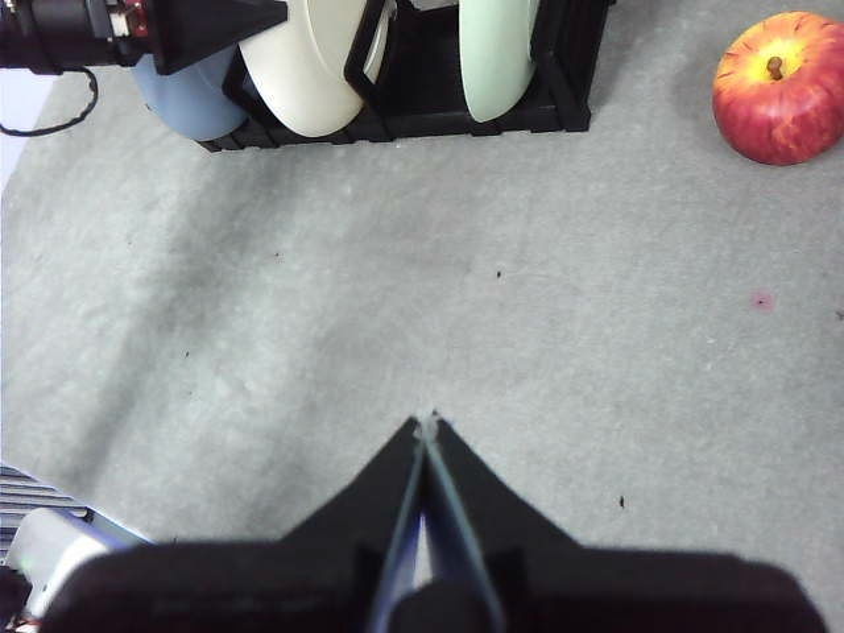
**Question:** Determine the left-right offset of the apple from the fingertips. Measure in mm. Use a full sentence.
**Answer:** The lateral shift required before the jaws line up with the apple is 172 millimeters to the right.

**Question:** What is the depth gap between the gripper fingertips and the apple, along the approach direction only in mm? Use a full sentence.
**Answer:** The along-axis distance from the fingertips to the apple works out to 214 millimeters.

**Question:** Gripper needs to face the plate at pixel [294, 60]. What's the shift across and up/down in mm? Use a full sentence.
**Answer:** Getting the TCP in line with the plate at pixel [294, 60] takes 91 millimeters to the left and 86 millimeters up.

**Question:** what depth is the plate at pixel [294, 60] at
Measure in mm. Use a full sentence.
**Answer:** The distance between the lens and the plate at pixel [294, 60] is 394 millimeters.

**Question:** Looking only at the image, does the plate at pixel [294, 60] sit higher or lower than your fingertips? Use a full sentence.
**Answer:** The plate at pixel [294, 60] is higher in the image.

